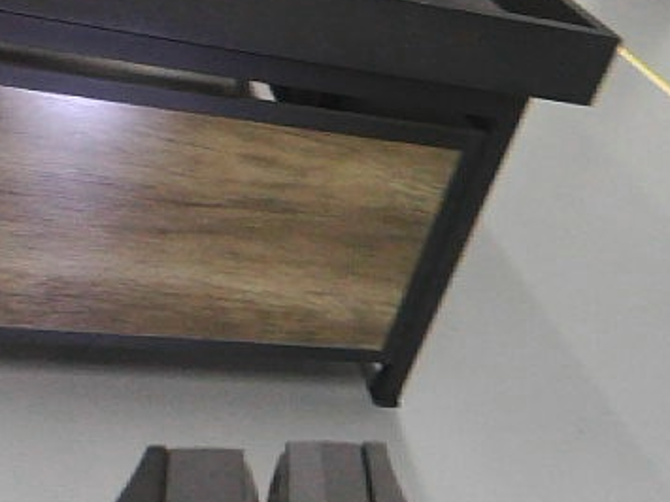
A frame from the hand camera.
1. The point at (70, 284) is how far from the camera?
Around 1.30 m.
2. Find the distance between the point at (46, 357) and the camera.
Around 1.46 m.
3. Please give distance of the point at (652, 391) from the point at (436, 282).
Around 0.66 m.
